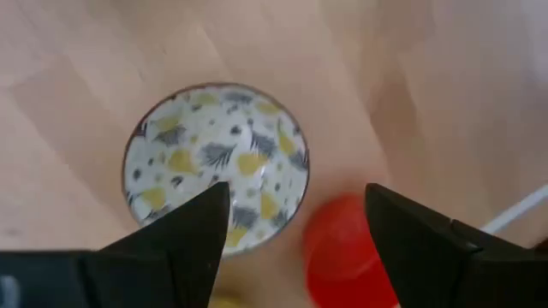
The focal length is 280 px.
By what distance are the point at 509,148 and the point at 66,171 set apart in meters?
0.466

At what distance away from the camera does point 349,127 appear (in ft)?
0.915

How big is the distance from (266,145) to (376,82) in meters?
0.136

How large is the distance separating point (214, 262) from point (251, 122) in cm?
13.9

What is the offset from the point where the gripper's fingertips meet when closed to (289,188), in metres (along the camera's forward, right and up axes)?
(0.108, 0.002, -0.007)

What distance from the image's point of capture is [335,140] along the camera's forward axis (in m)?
0.278

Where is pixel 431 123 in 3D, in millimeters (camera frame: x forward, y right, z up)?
(301, 172, 35)

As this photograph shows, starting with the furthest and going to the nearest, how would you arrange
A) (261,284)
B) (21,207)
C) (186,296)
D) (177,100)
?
(261,284), (21,207), (177,100), (186,296)

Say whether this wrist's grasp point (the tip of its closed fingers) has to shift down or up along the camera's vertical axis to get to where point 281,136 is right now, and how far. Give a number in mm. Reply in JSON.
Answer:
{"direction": "up", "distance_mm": 33}

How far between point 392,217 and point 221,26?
20.8cm

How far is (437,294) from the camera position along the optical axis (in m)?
0.068

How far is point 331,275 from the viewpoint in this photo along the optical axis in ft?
1.002

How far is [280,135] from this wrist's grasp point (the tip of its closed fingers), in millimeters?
107

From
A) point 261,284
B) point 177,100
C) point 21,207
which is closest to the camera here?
point 177,100

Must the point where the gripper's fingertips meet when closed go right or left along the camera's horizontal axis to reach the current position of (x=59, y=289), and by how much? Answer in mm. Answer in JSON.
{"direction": "left", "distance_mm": 39}

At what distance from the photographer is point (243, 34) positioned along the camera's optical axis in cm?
23.7

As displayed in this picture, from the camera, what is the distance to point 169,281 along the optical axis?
5.8 cm

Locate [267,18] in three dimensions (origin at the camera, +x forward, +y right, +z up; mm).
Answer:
(240, -5, 118)

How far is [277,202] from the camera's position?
0.720 ft

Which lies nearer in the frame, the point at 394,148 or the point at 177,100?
the point at 177,100

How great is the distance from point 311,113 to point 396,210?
191 millimetres

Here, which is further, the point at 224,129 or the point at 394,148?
the point at 394,148

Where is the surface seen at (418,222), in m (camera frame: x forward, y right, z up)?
(0.074, 0.039, -0.018)

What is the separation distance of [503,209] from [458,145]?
0.397 ft

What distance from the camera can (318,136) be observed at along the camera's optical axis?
0.895 feet

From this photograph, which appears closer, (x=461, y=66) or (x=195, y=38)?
(x=195, y=38)

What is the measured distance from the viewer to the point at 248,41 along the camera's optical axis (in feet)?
0.787
